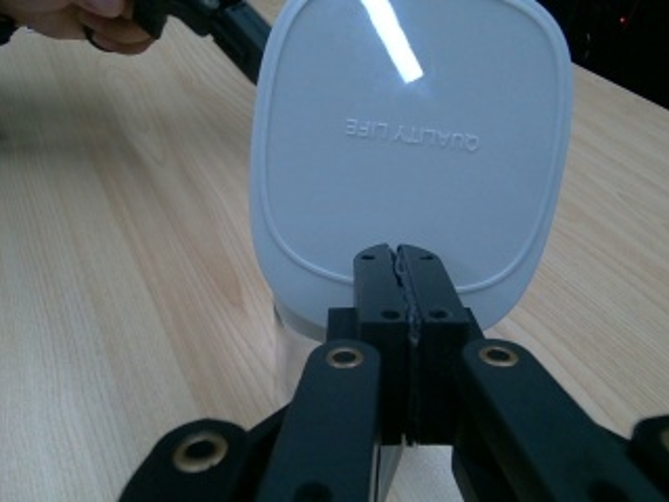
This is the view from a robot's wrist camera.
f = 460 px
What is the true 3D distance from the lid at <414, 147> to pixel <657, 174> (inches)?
about 13.6 inches
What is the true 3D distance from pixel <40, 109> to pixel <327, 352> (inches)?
about 15.6 inches
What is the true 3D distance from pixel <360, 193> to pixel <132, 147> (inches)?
about 10.8 inches
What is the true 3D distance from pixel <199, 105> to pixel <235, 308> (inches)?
about 8.7 inches
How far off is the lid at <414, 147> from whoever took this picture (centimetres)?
about 12.3 centimetres
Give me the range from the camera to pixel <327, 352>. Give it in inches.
about 2.8 inches
